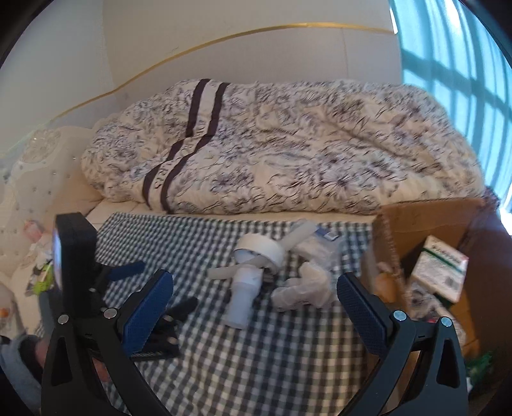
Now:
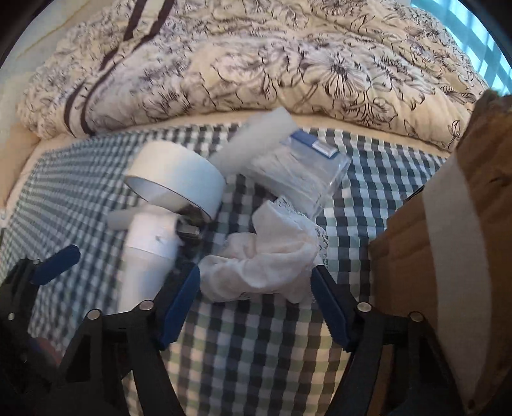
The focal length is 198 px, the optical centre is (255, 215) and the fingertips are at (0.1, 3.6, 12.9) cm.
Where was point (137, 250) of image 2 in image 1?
[243, 284]
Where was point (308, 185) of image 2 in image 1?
[324, 255]
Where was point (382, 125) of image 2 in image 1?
[370, 212]
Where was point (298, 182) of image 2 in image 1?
[319, 253]
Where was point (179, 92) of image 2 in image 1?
[249, 198]
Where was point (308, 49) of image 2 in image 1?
[324, 169]
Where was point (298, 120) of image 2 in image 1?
[319, 216]
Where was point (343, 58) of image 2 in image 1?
[345, 172]
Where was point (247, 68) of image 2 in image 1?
[290, 186]
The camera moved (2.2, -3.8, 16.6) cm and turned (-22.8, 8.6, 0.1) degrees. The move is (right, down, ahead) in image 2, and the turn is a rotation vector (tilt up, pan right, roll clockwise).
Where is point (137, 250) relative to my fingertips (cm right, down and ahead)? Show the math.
In image 1: (243, 284)
Lens distortion: too large to triangulate
Depth ≈ 11.9 cm
Right of the camera ≈ -8.2 cm
Down from the camera ≈ 2.5 cm
From the fingertips = (right, down, depth) - fingertips = (-8.2, 2.5, 11.9) - (0.1, 3.6, 12.9) = (-8.3, -1.1, -1.0) cm
Between the fingers? no
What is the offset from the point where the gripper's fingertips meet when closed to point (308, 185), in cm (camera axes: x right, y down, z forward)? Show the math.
In image 1: (324, 255)
Lens distortion: too large to triangulate
Depth ≈ 13.2 cm
Right of the camera = (x - centre x) × depth / focal length = (308 - 255) × 13.2 / 198 = 3.5 cm
Down from the camera = (y - centre y) × depth / focal length = (185 - 215) × 13.2 / 198 = -2.0 cm
From the fingertips = (right, down, depth) - fingertips = (3.5, -2.0, 13.2) - (0.1, 3.6, 12.9) = (3.4, -5.6, 0.3) cm
Between the fingers? no
